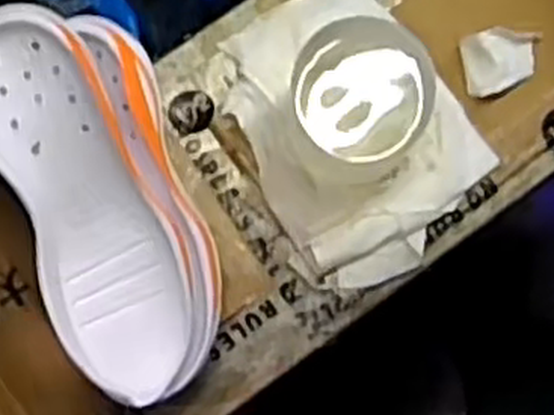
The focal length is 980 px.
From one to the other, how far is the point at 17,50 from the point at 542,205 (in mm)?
854

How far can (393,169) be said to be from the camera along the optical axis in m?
0.692

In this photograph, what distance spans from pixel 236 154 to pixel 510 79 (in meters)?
0.203

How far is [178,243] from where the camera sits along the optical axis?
620 millimetres

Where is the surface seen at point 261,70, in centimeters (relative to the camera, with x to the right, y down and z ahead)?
(-1.1, -9.9, 70.4)

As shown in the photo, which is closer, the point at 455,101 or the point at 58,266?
the point at 58,266

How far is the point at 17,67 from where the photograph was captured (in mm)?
599

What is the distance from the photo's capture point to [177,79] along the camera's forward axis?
71.0 cm

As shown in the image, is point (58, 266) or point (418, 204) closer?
point (58, 266)

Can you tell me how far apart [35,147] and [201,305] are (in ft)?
0.472

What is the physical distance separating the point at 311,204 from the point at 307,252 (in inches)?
1.36

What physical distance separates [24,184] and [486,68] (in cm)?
32.7

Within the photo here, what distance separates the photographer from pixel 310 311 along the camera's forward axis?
0.685 meters

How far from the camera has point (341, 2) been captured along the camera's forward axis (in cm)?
71.8

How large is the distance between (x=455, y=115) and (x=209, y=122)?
0.176m

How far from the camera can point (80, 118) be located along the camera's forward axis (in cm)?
60.4

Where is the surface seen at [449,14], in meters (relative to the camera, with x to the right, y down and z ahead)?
(0.127, -0.143, 0.721)

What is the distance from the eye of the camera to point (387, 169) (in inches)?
27.19

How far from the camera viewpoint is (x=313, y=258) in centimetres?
68.5

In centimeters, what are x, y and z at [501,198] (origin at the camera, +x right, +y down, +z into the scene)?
(16.2, -0.7, 69.9)

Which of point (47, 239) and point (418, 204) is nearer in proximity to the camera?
point (47, 239)
